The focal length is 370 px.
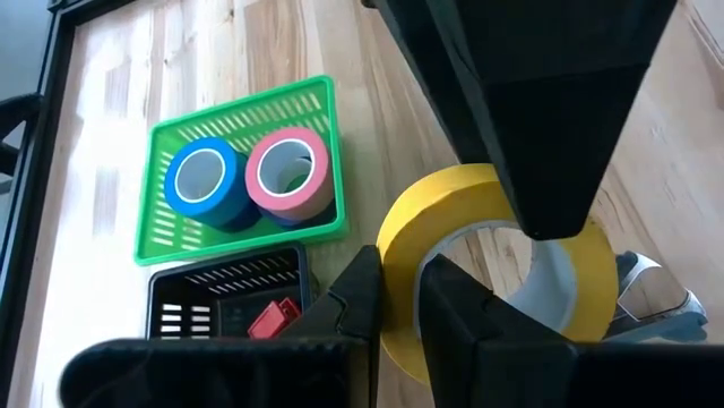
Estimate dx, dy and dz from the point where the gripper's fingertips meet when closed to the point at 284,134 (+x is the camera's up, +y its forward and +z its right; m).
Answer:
(0.069, 0.142, -0.065)

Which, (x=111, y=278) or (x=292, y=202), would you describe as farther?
(x=111, y=278)

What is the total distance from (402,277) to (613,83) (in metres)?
0.059

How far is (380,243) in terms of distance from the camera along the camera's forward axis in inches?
3.92

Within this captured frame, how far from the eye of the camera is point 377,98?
0.303 meters

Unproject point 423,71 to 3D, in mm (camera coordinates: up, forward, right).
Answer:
(39, 105, 17)

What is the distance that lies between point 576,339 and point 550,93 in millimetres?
72

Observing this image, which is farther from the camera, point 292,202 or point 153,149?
point 153,149

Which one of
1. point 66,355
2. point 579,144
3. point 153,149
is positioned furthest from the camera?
point 66,355

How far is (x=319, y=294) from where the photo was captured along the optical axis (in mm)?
261

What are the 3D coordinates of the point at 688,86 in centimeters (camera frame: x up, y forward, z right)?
(7.9, 23.8, 21.3)

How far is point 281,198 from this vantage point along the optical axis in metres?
0.236

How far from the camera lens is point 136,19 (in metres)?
0.431

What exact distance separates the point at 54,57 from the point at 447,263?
0.548 m

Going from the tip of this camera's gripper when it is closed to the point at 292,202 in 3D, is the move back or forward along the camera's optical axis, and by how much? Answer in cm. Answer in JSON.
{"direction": "forward", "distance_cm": 12.3}

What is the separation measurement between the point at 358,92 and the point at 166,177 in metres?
0.164

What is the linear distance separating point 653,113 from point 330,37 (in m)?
0.261

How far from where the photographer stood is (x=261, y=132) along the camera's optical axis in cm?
28.7

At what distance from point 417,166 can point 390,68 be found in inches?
3.73

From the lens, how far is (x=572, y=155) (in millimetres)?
70

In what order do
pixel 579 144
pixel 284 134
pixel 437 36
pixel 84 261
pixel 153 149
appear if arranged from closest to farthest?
pixel 579 144
pixel 437 36
pixel 284 134
pixel 153 149
pixel 84 261

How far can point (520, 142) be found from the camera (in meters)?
0.068

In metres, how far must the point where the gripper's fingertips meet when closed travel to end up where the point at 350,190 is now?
0.177

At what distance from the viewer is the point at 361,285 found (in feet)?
0.259

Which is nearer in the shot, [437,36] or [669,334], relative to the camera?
[437,36]

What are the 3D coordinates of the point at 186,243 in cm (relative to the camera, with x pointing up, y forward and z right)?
(-2.8, 28.2, -13.8)

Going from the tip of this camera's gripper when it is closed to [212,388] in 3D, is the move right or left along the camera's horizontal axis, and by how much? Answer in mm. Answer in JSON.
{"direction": "left", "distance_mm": 25}
